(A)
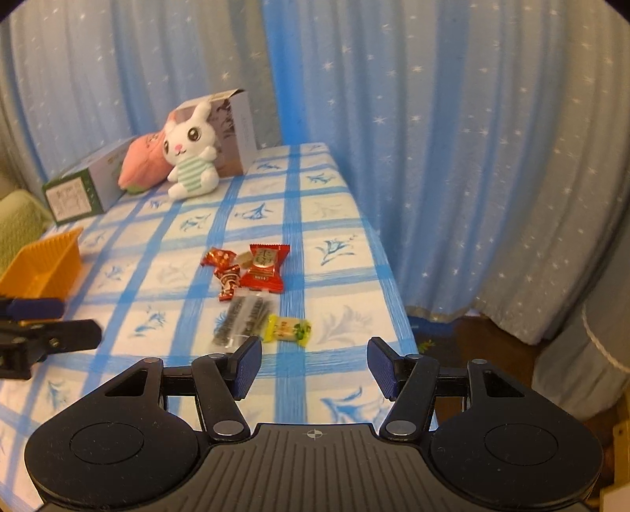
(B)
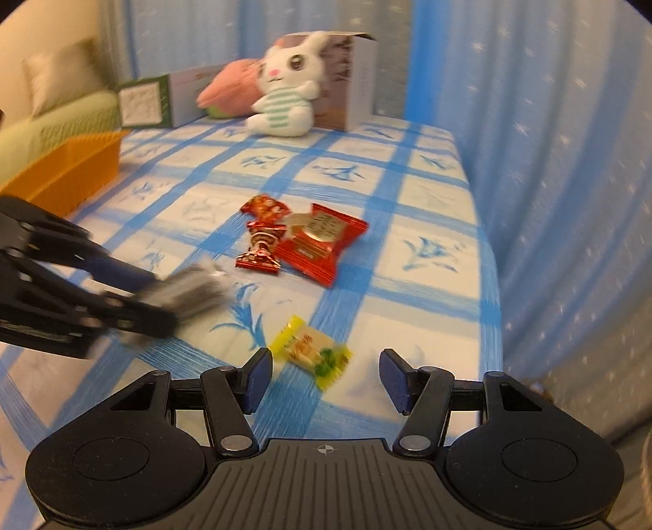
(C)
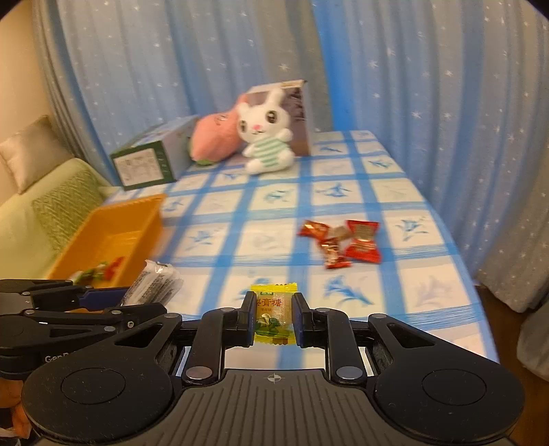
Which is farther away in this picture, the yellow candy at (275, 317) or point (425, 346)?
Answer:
The yellow candy at (275, 317) is further away.
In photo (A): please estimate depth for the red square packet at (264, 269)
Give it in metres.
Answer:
I'd say 0.340 meters.
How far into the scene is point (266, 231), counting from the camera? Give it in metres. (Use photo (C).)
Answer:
About 0.428 meters from the camera.
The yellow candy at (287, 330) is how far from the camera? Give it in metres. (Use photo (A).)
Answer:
Roughly 0.287 meters.
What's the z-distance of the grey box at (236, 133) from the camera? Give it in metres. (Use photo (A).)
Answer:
Maybe 0.555 meters.
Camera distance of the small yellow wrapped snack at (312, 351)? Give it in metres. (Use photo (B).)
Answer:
Around 0.171 meters.
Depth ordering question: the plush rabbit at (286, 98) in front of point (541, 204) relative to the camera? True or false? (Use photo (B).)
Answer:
true
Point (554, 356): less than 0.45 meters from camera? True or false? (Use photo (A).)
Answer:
false
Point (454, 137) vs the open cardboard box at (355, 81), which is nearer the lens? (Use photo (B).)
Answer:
The open cardboard box at (355, 81), I think.
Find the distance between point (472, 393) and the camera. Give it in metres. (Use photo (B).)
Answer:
Depth: 0.082 meters.
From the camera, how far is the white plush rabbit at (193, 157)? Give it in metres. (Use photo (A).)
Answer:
The camera is 0.510 meters from the white plush rabbit at (193, 157).
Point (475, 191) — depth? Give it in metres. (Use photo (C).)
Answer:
Maybe 0.698 meters.
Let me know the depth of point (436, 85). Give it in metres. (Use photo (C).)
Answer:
Close to 0.529 meters.
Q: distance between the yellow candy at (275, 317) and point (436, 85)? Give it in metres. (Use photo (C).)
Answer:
The distance is about 0.777 meters.
